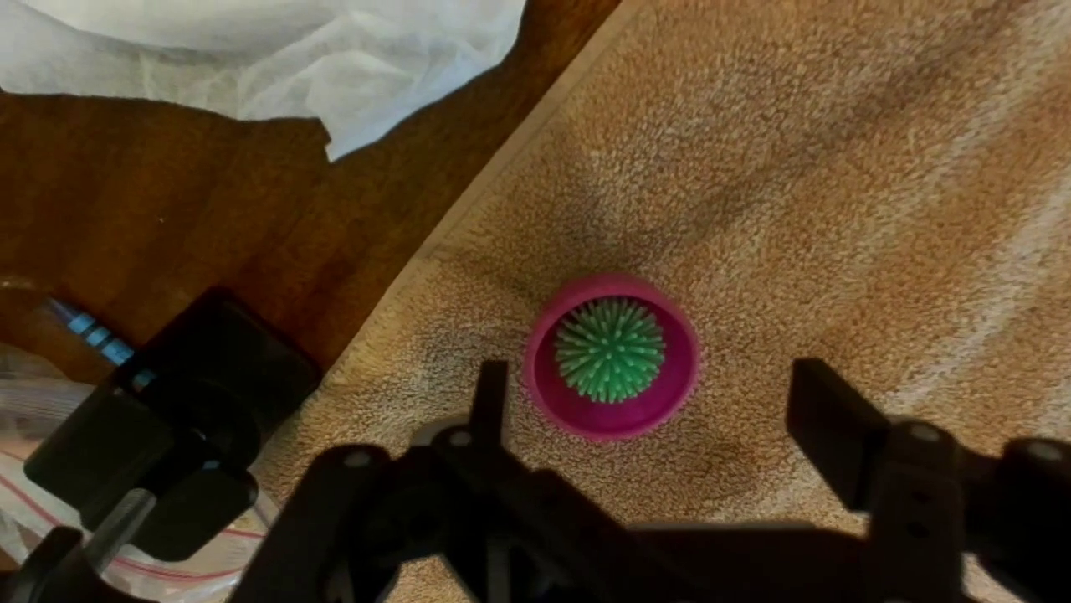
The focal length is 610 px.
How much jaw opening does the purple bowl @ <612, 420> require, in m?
around 0.058 meters

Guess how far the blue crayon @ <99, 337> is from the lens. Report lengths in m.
around 0.232 meters

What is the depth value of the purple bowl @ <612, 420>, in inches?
around 8.5 inches

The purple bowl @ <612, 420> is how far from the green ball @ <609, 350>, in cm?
around 2.9 centimeters

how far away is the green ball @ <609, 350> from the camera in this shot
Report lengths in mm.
around 204 millimeters

